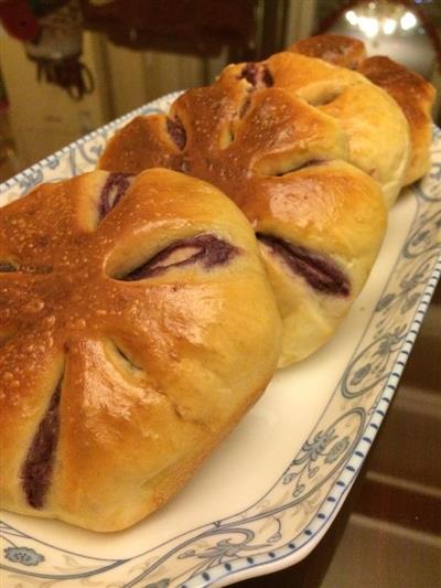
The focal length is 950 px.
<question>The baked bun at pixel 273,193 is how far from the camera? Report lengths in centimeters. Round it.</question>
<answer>32 cm</answer>
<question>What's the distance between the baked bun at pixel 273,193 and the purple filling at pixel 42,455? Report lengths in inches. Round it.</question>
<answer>4 in</answer>
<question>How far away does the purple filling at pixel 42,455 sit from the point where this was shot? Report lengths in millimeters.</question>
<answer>282 mm</answer>
